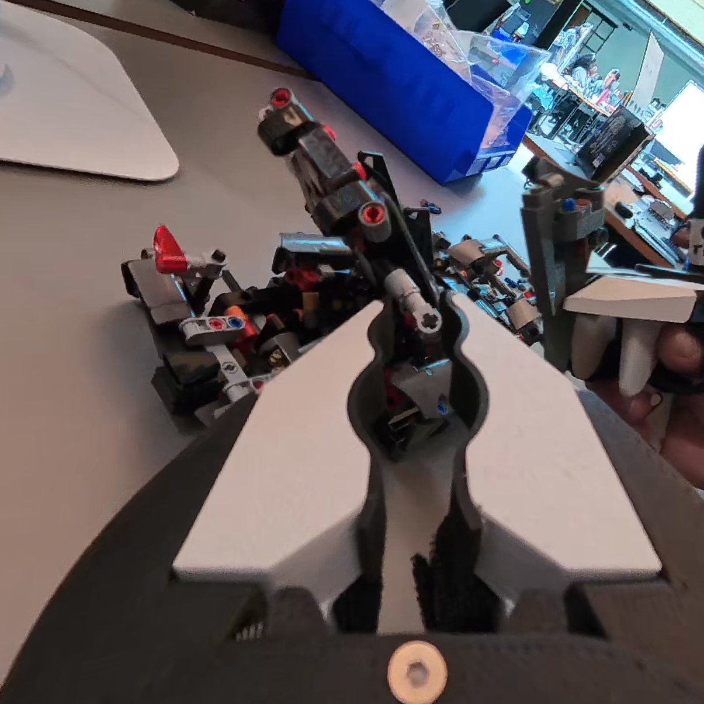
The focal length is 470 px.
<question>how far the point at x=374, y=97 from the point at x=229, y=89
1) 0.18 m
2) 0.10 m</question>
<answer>1</answer>
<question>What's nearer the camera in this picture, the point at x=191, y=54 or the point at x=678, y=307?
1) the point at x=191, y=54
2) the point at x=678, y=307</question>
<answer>2</answer>
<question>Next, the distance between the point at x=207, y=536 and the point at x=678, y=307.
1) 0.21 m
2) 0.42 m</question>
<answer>1</answer>
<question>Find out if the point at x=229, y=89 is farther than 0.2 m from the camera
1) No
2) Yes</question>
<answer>2</answer>
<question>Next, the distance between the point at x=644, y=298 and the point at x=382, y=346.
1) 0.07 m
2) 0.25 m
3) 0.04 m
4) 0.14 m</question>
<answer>4</answer>
